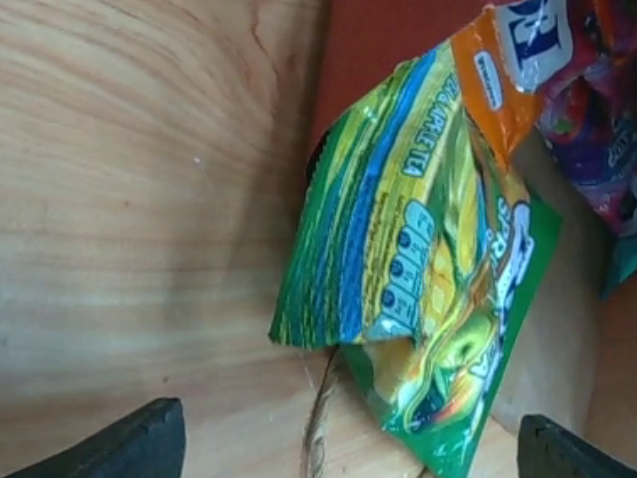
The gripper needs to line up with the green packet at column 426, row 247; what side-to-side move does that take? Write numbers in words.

right two centimetres

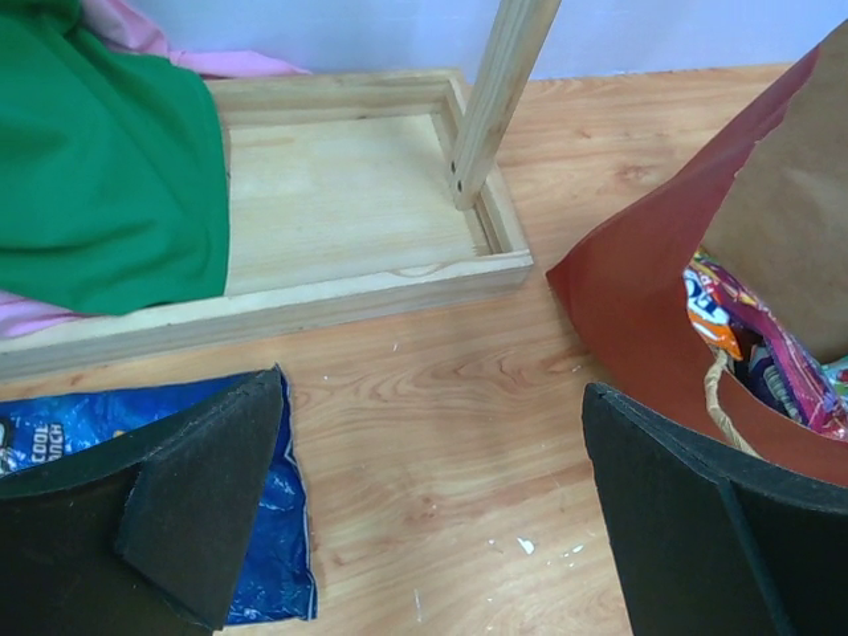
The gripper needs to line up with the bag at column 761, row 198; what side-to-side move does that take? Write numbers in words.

right twenty-five centimetres

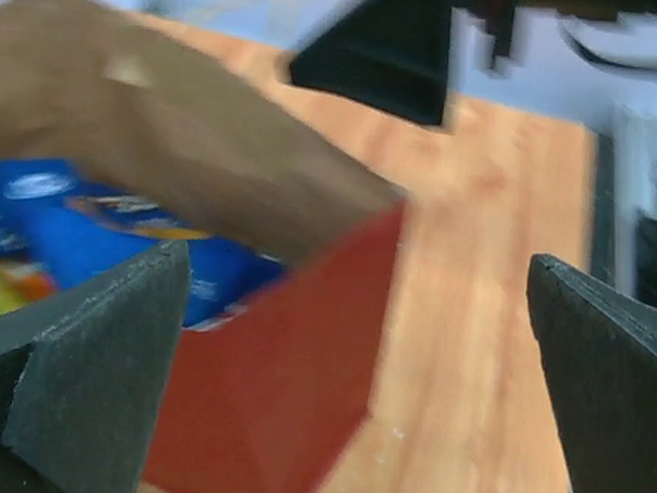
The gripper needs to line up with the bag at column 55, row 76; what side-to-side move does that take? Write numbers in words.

left twenty-two centimetres

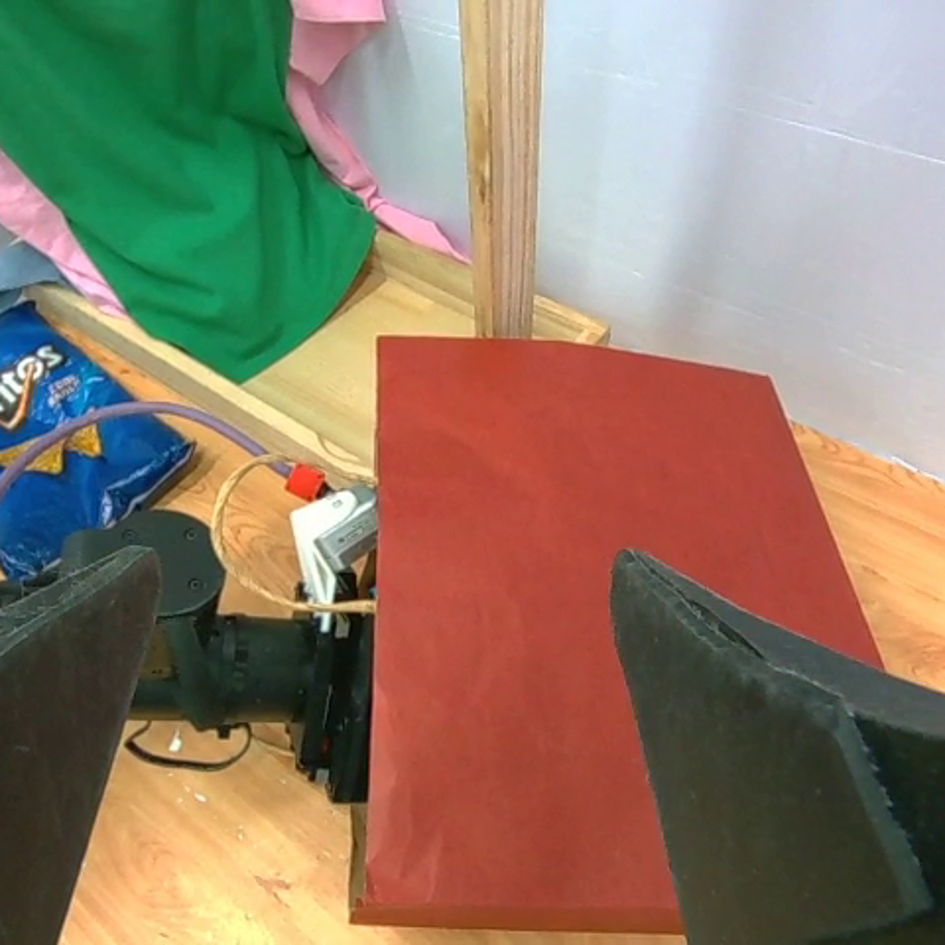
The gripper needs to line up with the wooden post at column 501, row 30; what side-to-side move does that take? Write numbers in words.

right five centimetres

